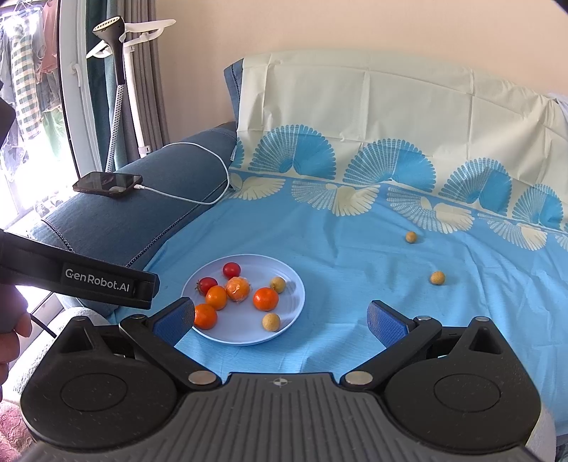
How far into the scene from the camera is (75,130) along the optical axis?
849mm

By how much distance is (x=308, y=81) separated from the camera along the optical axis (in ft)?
2.220

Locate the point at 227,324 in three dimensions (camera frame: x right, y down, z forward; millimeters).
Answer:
(-82, 128, 379)

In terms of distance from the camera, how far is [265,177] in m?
0.806

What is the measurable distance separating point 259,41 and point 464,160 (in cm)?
78.4

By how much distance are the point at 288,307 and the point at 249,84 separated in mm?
680

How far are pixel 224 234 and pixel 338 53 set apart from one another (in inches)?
23.90

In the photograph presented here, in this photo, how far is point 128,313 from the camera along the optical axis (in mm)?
391

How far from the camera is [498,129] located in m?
0.537

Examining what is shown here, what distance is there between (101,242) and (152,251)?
13.7cm

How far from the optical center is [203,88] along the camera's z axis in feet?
3.087

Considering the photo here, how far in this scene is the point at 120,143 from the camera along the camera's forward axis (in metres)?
0.834

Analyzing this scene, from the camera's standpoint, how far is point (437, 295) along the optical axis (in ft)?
1.357

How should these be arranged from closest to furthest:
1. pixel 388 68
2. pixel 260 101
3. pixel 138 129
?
pixel 388 68, pixel 260 101, pixel 138 129

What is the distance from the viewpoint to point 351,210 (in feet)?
2.155

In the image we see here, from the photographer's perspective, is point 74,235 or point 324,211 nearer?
point 74,235

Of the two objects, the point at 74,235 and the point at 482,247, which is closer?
the point at 74,235

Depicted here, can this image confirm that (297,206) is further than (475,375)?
Yes

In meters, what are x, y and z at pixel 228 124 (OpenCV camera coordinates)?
(-0.202, -0.436, 0.937)

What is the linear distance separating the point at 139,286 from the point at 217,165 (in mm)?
631

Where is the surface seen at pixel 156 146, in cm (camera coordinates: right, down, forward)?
(-56.5, -41.2, 105.5)

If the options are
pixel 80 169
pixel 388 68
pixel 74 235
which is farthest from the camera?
pixel 80 169

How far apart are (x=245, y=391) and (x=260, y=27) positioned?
103.7 cm
